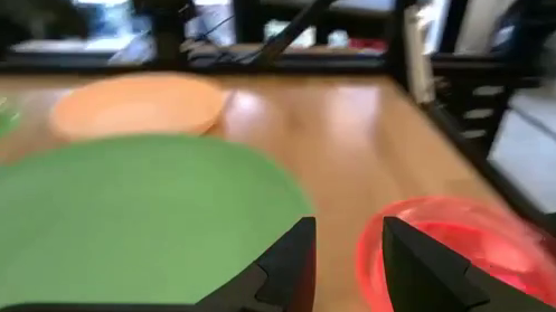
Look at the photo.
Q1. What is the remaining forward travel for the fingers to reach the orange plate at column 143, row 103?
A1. approximately 36.2 cm

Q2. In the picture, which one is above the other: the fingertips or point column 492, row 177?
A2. point column 492, row 177

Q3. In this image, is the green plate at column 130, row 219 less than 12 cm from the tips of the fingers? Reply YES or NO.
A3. NO

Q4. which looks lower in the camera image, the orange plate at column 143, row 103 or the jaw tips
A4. the jaw tips

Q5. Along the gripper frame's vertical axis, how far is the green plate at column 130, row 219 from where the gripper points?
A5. down 6.9 cm

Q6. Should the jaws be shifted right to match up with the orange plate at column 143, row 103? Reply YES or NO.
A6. NO

